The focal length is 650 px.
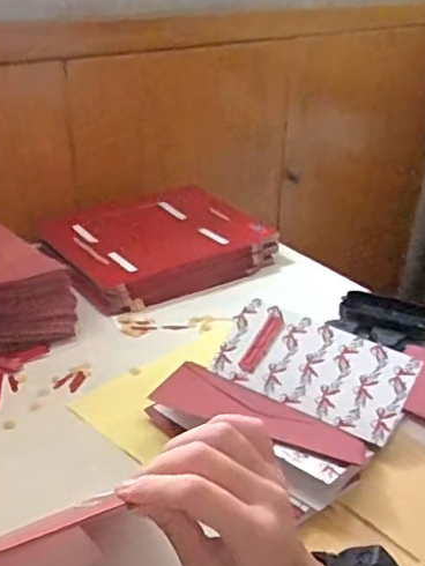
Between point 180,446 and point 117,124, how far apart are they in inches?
28.65

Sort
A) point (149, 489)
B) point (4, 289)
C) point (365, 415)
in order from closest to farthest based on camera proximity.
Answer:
point (149, 489) < point (365, 415) < point (4, 289)

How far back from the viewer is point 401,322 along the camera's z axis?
2.412ft

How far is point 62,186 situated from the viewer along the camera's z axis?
0.93 m

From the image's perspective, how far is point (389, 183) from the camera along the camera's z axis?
1502mm

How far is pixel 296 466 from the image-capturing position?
0.48 meters

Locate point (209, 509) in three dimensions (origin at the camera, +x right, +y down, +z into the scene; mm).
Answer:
(-1, 105, 286)

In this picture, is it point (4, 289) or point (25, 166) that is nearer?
point (4, 289)

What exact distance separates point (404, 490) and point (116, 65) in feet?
2.28

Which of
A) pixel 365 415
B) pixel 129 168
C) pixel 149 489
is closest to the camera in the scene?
pixel 149 489

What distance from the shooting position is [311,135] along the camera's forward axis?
124.9 centimetres

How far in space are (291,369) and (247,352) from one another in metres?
0.04

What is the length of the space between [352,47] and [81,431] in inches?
36.50

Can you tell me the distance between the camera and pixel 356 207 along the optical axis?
1445 millimetres

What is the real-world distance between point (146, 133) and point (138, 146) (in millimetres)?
22

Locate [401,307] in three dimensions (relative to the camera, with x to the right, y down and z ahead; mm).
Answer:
(222, 34, 767)

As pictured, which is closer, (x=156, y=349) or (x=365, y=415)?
(x=365, y=415)

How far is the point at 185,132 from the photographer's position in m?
1.04

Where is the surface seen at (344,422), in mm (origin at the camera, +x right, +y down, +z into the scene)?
(115, 123, 550)

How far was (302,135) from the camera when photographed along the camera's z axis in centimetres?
123.3

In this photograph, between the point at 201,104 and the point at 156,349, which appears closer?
the point at 156,349

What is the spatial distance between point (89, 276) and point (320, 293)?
272 mm

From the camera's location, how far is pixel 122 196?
39.14 inches
